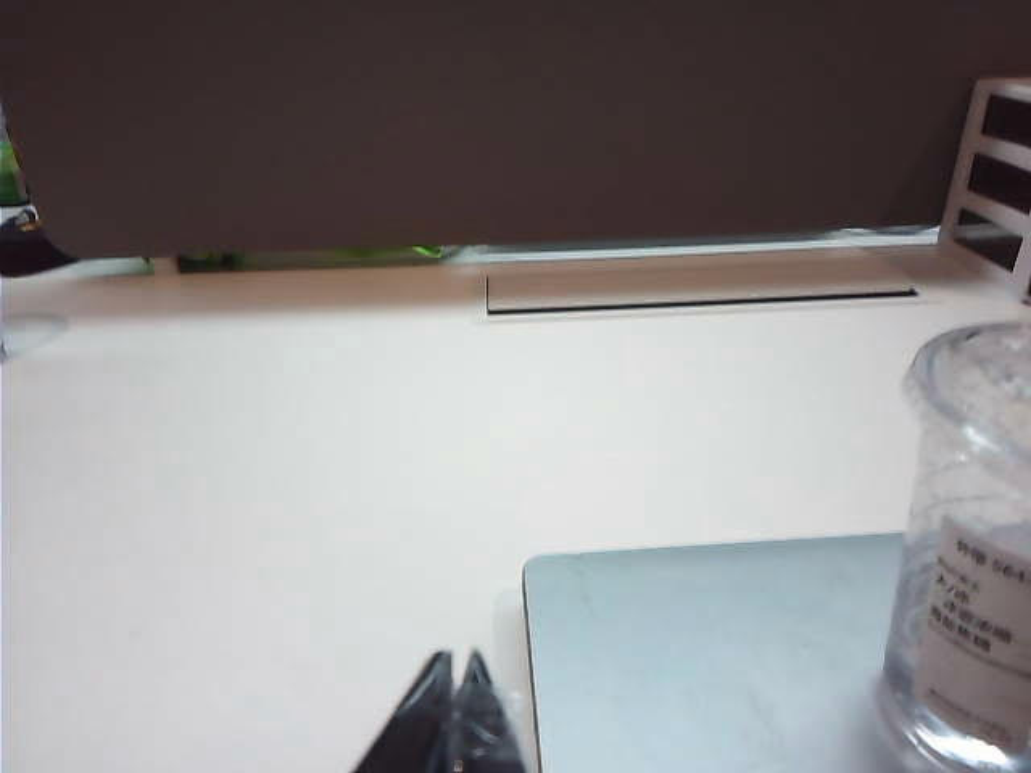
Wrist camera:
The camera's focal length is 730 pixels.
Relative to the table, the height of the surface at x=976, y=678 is 0.069 metres.
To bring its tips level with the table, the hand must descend 0.160 metres.
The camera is 0.238 metres above the table.
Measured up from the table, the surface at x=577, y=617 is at 0.022 metres.
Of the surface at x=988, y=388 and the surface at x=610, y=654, the surface at x=988, y=388 is higher.
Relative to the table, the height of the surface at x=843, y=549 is 0.021 metres.
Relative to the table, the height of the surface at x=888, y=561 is 0.021 metres.
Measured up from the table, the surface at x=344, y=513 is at 0.000 metres.
